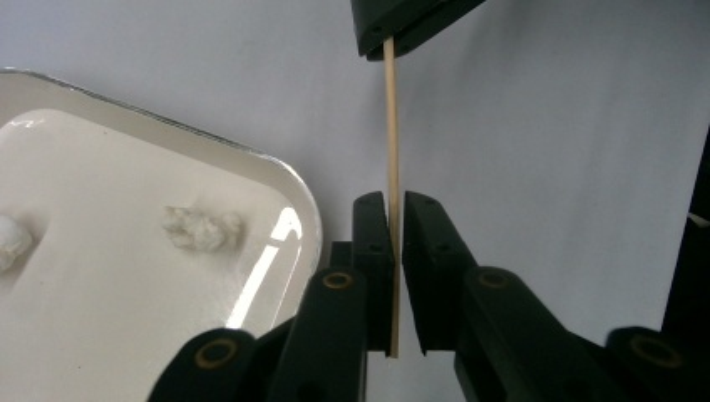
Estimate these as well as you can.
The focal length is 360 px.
Comparing the surface at (498, 302) with the surface at (536, 29), the object at greater depth is the surface at (536, 29).
Measured from the camera, the surface at (27, 372) is five inches away.
The estimated depth of the surface at (188, 285) from the camera is five inches.
In camera coordinates, the surface at (241, 250) has a depth of five inches.
From where the picture was taken, the surface at (605, 242) is about five inches away.
The distance from the camera to the surface at (347, 96) is six inches.
The Euclidean distance from the surface at (27, 372) to the surface at (498, 302) measures seven inches.
